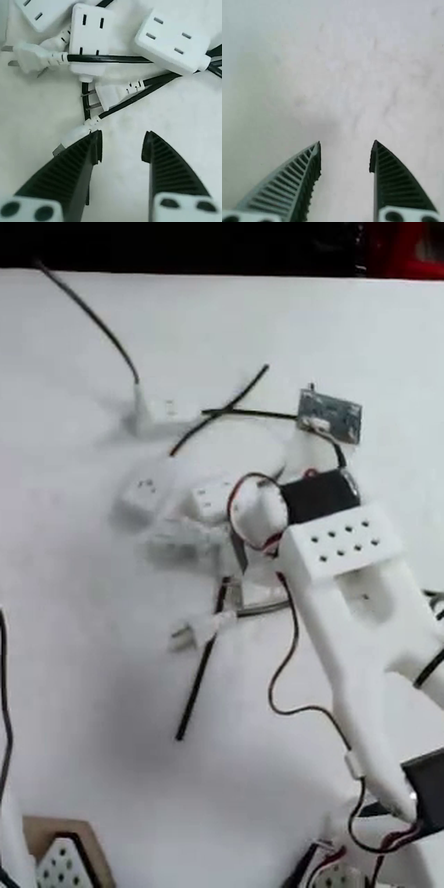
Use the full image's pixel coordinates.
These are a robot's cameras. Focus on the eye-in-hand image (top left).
the outlet block seen at [90, 40] distance from lens (centimetres) = 15.4
the long plug seen at [33, 55] depth from viewpoint (centimetres) = 15.8
depth reading for the small plug seen at [74, 133] (centimetres) = 19.8
